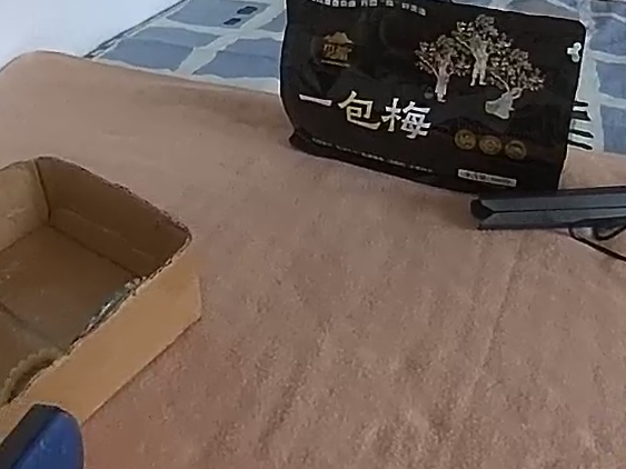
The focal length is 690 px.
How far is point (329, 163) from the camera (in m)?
0.578
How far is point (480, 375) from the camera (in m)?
0.394
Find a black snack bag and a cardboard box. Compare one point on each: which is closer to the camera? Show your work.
Black snack bag: pixel (406, 85), depth ≈ 52.7 cm
Cardboard box: pixel (78, 280), depth ≈ 42.9 cm
Comparison: 42.9 < 52.7
Closer to the camera: cardboard box
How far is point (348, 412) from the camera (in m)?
0.368
